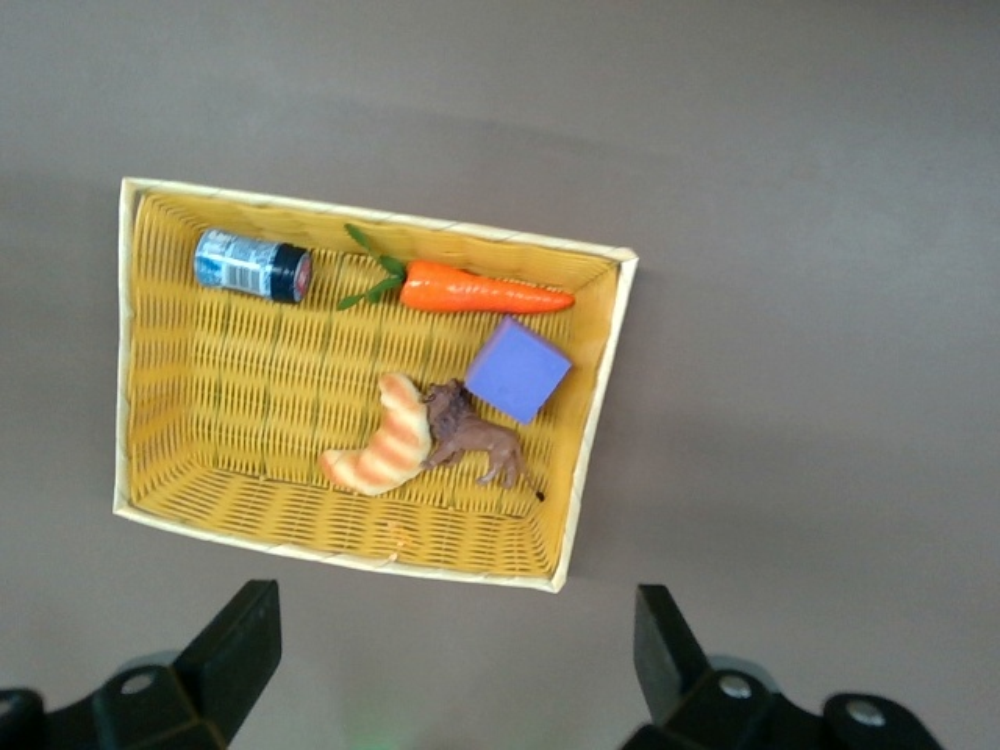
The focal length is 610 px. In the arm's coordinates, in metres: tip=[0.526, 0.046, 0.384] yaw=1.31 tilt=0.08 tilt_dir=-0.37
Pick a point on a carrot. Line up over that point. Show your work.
Carrot: at (435, 288)
Where the gripper would land: (489, 375)
Error right in the image ≈ -0.044 m
Error up in the image ≈ 0.068 m
Image right, in the arm's axes = (cos(yaw), sin(yaw)) = (cos(1.31), sin(1.31)) = (0.258, 0.966)
Image up, in the arm's axes = (-sin(yaw), cos(yaw)) = (-0.966, 0.258)
Move = error right * image right + error up * image up = -0.044 * (0.258, 0.966) + 0.068 * (-0.966, 0.258) = (-0.077, -0.025) m
New position = tip + move = (0.526, 0.046) + (-0.077, -0.025) = (0.449, 0.021) m
Distance to move = sqrt((-0.077)^2 + (-0.025)^2) = 0.081 m
Lined up already (within 0.02 m)? 0.081 >= 0.02, so no
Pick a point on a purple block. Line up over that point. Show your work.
Purple block: at (519, 367)
Where the gripper would land: (489, 375)
Error right in the image ≈ 0.023 m
Error up in the image ≈ 0.005 m
Image right, in the arm's axes = (cos(yaw), sin(yaw)) = (cos(1.31), sin(1.31)) = (0.258, 0.966)
Image up, in the arm's axes = (-sin(yaw), cos(yaw)) = (-0.966, 0.258)
Move = error right * image right + error up * image up = 0.023 * (0.258, 0.966) + 0.005 * (-0.966, 0.258) = (0.001, 0.024) m
New position = tip + move = (0.526, 0.046) + (0.001, 0.024) = (0.527, 0.070) m
Distance to move = sqrt(0.001^2 + 0.024^2) = 0.024 m
Lined up already (within 0.02 m)? 0.024 >= 0.02, so no
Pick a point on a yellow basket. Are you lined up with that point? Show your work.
Yellow basket: at (241, 386)
Where the gripper would land: (489, 375)
Error right in the image ≈ -0.226 m
Error up in the image ≈ -0.020 m
Image right, in the arm's axes = (cos(yaw), sin(yaw)) = (cos(1.31), sin(1.31)) = (0.258, 0.966)
Image up, in the arm's axes = (-sin(yaw), cos(yaw)) = (-0.966, 0.258)
Move = error right * image right + error up * image up = -0.226 * (0.258, 0.966) + (-0.020) * (-0.966, 0.258) = (-0.039, -0.223) m
New position = tip + move = (0.526, 0.046) + (-0.039, -0.223) = (0.487, -0.177) m
Distance to move = sqrt((-0.039)^2 + (-0.223)^2) = 0.226 m
Lined up (within 0.02 m)? 0.226 >= 0.02, so no
